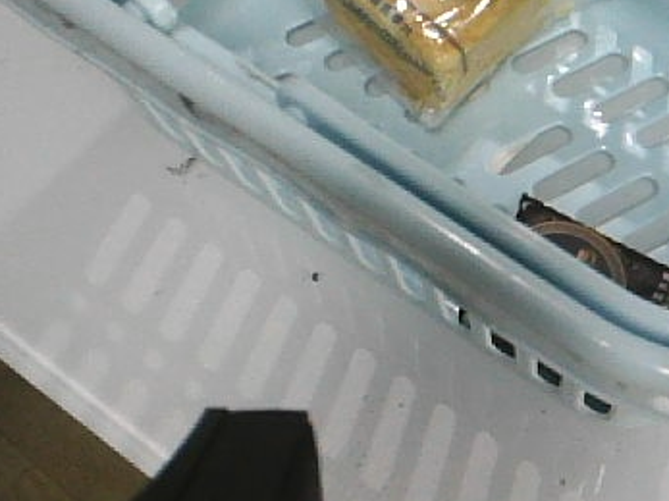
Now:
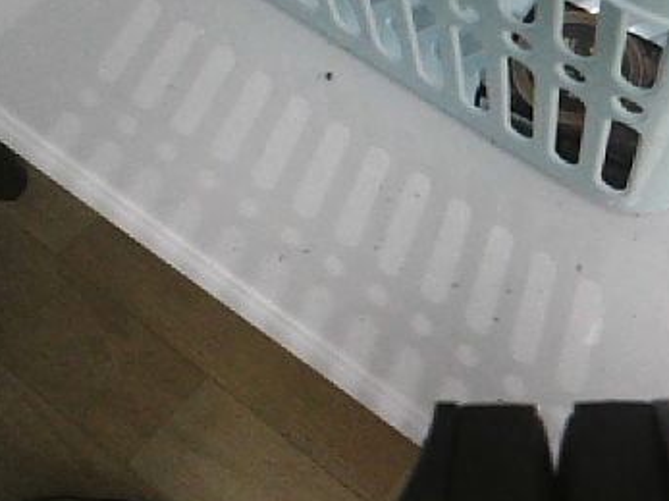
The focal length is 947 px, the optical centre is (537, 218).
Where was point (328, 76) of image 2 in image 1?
[314, 276]
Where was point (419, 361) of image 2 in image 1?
out of view
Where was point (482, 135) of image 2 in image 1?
[465, 338]
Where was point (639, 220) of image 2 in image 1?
[623, 431]
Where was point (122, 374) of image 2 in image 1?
hidden
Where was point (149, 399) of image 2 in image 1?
hidden
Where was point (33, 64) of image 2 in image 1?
[22, 268]
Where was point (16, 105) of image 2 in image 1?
[5, 312]
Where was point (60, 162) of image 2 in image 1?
[48, 374]
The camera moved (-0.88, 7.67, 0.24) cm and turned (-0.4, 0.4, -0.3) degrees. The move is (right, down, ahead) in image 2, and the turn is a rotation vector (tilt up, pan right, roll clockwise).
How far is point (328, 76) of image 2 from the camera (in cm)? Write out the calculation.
Match in image 1: (314, 276)
Lens distortion: small
Without the rotation = (314, 276) rotated by (0.4, -0.4, 0.3) degrees = (307, 268)
Shift in y = 268 - 76 = 192 px
Pixels from centre = 268 - 218 = 50 px
Depth = (focal length · move down - pixels from centre · move ahead) / shift = (947 · 7.67 - 50 · 0.24) / 192 = (7263.49 - 12) / 192 = 7251.49 / 192 = 37.8 cm
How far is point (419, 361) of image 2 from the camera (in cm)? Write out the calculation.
Match in image 1: out of view, so can't triangulate
Estimated depth ≈ 33.6 cm
